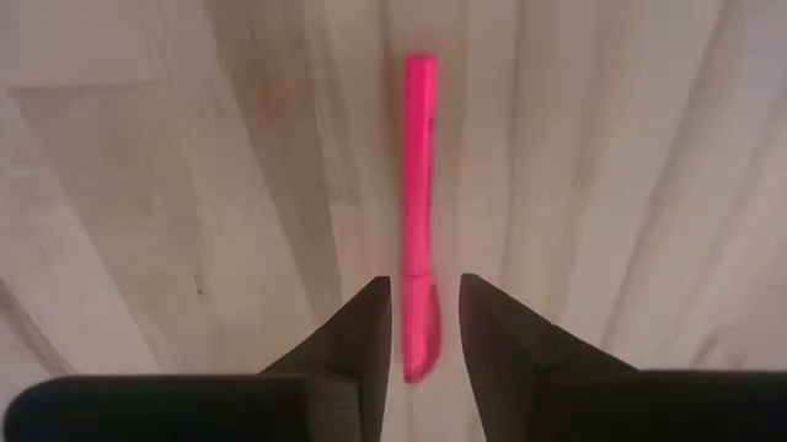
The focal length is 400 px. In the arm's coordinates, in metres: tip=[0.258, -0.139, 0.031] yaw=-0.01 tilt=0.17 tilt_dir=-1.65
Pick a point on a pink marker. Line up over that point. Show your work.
Pink marker: pixel (418, 184)
Where the gripper would land: (421, 221)
Error right in the image ≈ -0.002 m
Error up in the image ≈ 0.015 m
Image right, in the arm's axes = (cos(yaw), sin(yaw)) = (cos(-0.01), sin(-0.01)) = (1.000, -0.010)
Image up, in the arm's axes = (-sin(yaw), cos(yaw)) = (0.010, 1.000)
Move = error right · image right + error up · image up = -0.002 · (1.000, -0.010) + 0.015 · (0.010, 1.000) = (-0.002, 0.015) m
Target = tip + move = (0.258, -0.139) + (-0.002, 0.015) = (0.256, -0.124) m
Length of the move = √((-0.002)² + 0.015²) = 0.015 m
Lined up before the move (within 0.02 m)? 0.015 < 0.02, so yes
